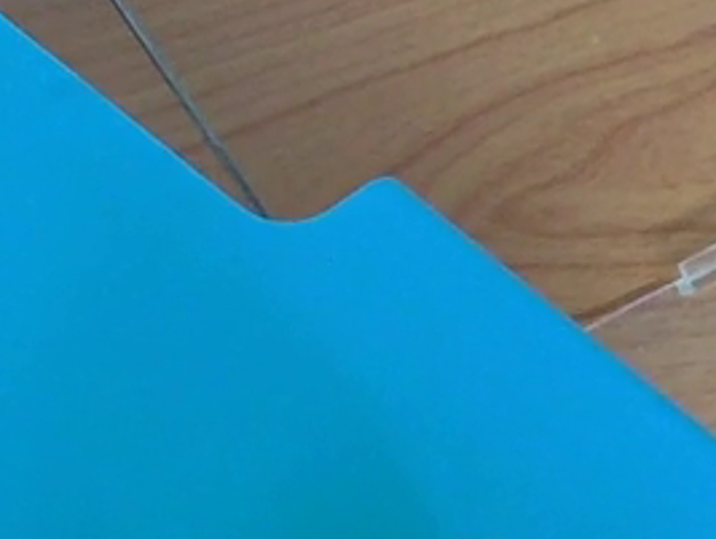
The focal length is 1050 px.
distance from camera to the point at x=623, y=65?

about 20.9 centimeters

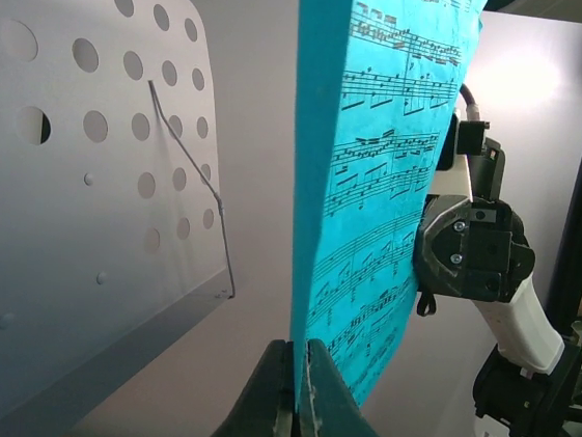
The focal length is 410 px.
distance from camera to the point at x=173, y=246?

about 32.9 centimeters

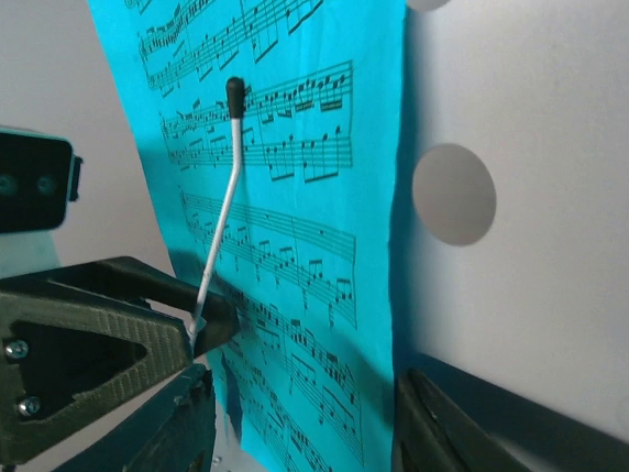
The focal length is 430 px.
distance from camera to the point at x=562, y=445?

about 7.9 centimeters

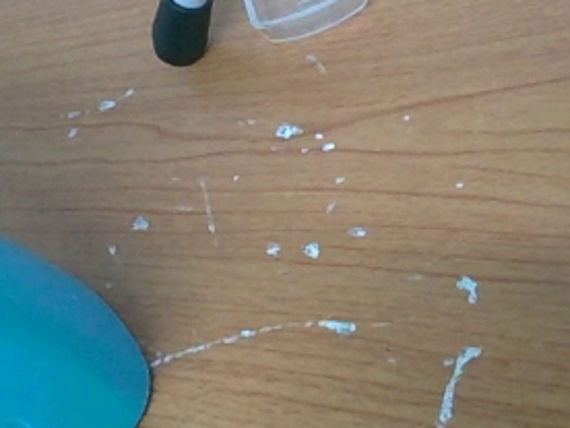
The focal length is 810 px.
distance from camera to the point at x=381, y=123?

about 23.6 centimeters

